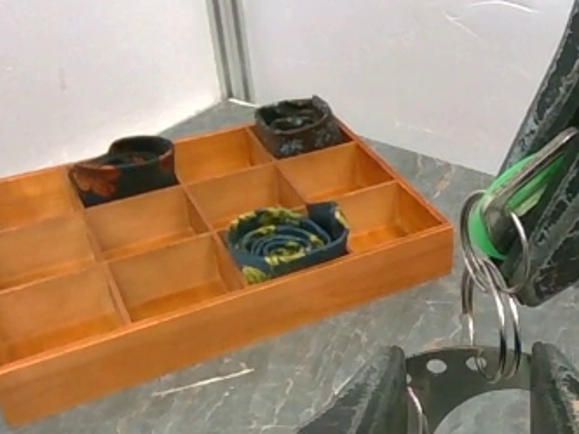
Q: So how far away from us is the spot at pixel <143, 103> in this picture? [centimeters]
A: Around 91.1 centimeters.
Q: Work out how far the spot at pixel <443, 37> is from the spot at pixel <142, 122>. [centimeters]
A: Around 35.6 centimeters.
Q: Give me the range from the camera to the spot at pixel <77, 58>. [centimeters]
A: Around 83.4 centimeters.
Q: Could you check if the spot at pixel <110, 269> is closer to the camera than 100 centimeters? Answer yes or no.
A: Yes.
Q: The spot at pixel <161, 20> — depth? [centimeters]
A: Around 90.0 centimeters.
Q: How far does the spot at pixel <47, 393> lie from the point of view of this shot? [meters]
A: Around 0.544 meters.
